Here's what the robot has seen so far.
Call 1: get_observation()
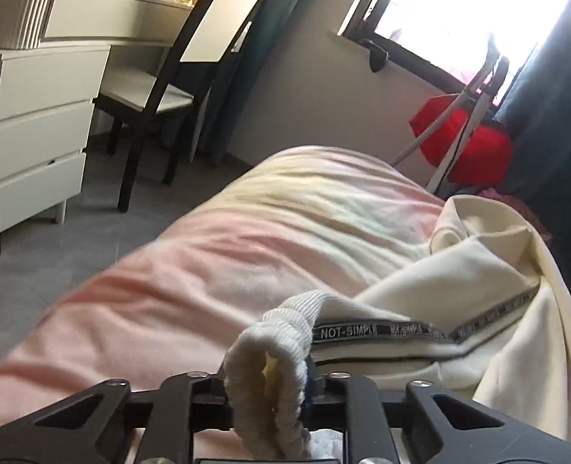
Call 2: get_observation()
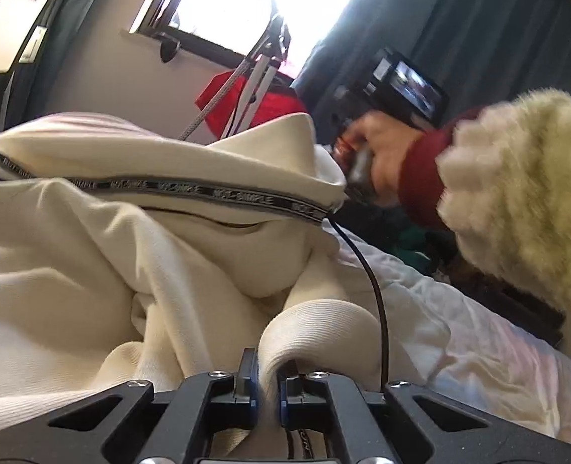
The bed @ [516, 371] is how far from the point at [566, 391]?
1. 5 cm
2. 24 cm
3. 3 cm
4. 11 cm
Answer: 2.
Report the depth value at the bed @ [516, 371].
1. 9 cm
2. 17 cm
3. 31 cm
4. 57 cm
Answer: 4.
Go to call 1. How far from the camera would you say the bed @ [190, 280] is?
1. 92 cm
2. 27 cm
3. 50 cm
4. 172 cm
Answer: 2.
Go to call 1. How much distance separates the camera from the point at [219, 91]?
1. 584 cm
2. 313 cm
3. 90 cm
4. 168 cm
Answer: 4.
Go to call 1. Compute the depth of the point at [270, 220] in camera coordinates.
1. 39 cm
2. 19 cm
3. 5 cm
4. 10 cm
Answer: 1.
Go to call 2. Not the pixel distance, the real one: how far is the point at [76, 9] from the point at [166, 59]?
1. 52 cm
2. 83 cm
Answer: 1.
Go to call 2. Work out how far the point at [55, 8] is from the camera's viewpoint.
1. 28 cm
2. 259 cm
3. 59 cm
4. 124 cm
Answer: 4.
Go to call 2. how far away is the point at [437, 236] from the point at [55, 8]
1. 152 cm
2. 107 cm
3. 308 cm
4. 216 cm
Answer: 4.
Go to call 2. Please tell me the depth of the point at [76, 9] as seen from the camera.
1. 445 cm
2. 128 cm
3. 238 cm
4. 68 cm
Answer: 2.
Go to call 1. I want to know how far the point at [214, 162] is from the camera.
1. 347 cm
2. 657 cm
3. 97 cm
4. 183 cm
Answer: 4.
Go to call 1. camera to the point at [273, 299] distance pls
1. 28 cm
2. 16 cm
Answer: 1.
